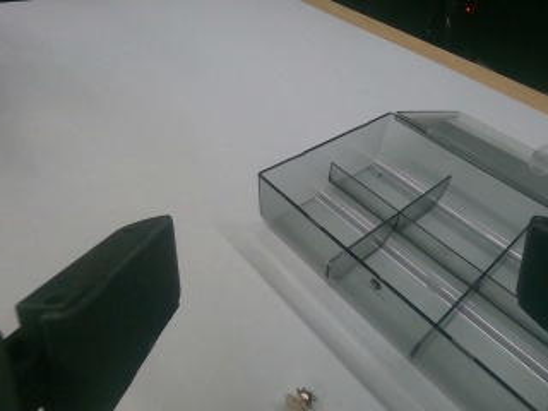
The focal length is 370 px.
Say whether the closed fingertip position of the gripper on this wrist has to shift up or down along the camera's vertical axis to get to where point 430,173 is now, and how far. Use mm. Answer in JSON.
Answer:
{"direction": "up", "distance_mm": 32}

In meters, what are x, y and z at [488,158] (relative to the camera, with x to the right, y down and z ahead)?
(0.182, -0.040, 0.298)

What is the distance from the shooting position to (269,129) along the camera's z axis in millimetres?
322

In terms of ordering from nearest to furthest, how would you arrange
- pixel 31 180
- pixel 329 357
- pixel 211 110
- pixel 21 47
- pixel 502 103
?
pixel 329 357
pixel 31 180
pixel 211 110
pixel 502 103
pixel 21 47

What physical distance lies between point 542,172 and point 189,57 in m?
0.364

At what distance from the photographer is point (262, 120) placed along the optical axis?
330mm

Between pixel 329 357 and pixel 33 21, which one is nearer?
pixel 329 357

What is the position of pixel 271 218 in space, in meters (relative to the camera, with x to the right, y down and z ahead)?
(-0.001, 0.008, 0.224)

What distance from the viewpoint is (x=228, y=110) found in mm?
340

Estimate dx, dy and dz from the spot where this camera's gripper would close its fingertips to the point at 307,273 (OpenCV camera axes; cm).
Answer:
(0.1, 3.1, 10.5)

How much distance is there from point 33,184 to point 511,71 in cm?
184.7

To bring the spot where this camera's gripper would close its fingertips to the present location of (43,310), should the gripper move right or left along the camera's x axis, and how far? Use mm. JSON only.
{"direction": "left", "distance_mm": 53}

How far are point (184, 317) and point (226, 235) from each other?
0.191ft

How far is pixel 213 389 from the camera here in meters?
0.170

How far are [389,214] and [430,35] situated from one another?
1.788 meters

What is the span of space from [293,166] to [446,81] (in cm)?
27.6

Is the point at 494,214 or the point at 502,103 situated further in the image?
the point at 502,103

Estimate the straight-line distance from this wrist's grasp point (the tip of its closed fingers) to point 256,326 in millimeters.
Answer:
101

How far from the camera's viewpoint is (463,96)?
374 millimetres

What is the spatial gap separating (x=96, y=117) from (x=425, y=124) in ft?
0.929

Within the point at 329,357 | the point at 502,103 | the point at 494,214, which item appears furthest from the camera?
the point at 502,103

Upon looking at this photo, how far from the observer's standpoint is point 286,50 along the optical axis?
443 millimetres

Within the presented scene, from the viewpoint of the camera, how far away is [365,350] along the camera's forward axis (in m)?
0.182

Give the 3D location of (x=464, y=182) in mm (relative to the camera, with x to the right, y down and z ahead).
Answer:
(130, -16, 241)

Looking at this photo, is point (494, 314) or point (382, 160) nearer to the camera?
point (494, 314)

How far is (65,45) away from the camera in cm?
42.2

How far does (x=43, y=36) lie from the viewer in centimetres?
43.5
